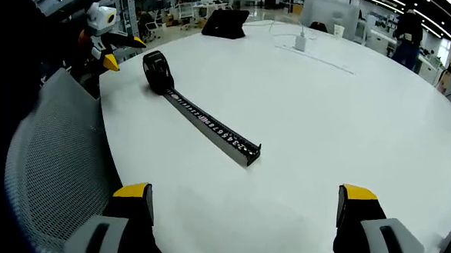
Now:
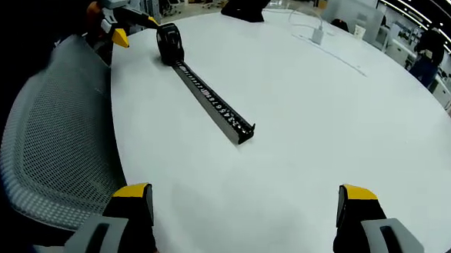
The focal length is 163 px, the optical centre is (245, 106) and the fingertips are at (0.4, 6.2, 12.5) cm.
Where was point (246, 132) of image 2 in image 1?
[253, 153]
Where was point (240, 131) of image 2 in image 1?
[247, 153]
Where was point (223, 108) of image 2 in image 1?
[225, 133]
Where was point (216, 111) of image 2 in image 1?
[218, 136]
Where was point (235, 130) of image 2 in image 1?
[241, 153]
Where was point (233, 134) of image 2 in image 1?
[241, 157]
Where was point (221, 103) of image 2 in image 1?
[222, 128]
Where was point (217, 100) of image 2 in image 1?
[217, 125]
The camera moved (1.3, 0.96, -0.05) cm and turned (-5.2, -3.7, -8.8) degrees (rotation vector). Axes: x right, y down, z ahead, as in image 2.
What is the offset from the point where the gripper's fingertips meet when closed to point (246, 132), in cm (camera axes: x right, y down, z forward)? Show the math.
In image 1: (253, 153)
Lens distortion: small
With the camera's turn undone = (253, 153) rotated by (5.2, 3.7, 8.8) degrees = (257, 139)
Shift in x = 257 - 246 = 11 px
Pixels from centre = 257 - 245 = 12 px
Depth = (focal length * move right - pixels from centre * move ahead) / shift = (163 * 1.3 - 12 * (-0.05)) / 11 = (211.9 - (-0.6)) / 11 = 212.5 / 11 = 19.3 cm
Right of the camera = (x - centre x) * depth / focal length = (246 - 245) * 19.3 / 163 = 0.1 cm
Down from the camera = (y - centre y) * depth / focal length = (132 - 106) * 19.3 / 163 = 3.1 cm
From the fingertips = (right, down, depth) - fingertips = (0.1, 3.1, 19.3) - (0.4, 6.2, 12.5) = (-0.3, -3.1, 6.8) cm
Between the fingers? no
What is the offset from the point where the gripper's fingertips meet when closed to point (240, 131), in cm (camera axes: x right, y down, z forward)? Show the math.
In image 1: (247, 153)
Lens distortion: small
With the camera's turn undone = (247, 153) rotated by (5.2, 3.7, 8.8) degrees = (251, 138)
Shift in x = 251 - 240 = 11 px
Pixels from centre = 251 - 245 = 6 px
Depth = (focal length * move right - pixels from centre * move ahead) / shift = (163 * 1.3 - 6 * (-0.05)) / 11 = (211.9 - (-0.3)) / 11 = 212.2 / 11 = 19.3 cm
Right of the camera = (x - centre x) * depth / focal length = (240 - 245) * 19.3 / 163 = -0.6 cm
Down from the camera = (y - centre y) * depth / focal length = (131 - 106) * 19.3 / 163 = 3.0 cm
From the fingertips = (right, down, depth) - fingertips = (-0.6, 3.0, 19.3) - (0.4, 6.2, 12.5) = (-1.0, -3.2, 6.8) cm
Between the fingers? no
